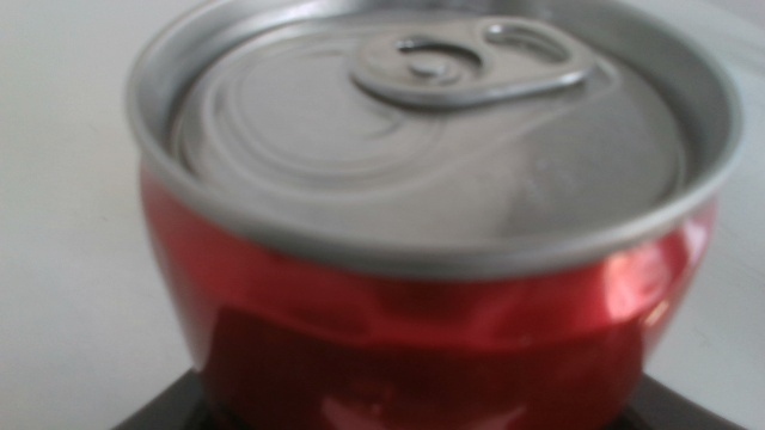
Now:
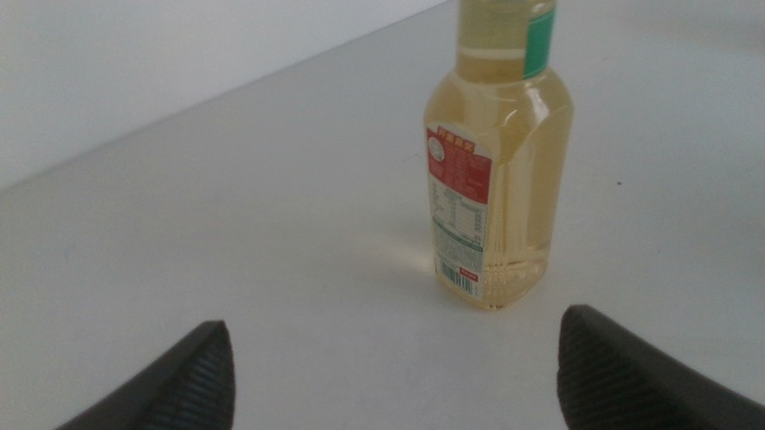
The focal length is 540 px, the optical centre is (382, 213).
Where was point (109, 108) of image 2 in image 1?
out of view
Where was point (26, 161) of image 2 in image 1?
out of view
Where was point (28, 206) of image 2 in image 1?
out of view
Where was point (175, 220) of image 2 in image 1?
out of view
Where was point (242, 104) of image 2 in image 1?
out of view
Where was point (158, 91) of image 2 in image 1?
out of view
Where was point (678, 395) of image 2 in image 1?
on the gripper
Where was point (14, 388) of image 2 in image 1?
out of view
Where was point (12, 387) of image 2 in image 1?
out of view
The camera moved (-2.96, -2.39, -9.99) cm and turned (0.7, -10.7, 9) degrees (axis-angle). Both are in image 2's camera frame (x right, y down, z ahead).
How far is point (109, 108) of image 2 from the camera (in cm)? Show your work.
In image 1: out of view, so can't triangulate
Estimated depth ~ 50.2 cm
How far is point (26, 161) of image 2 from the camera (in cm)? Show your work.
In image 1: out of view, so can't triangulate
Estimated depth ~ 48.8 cm
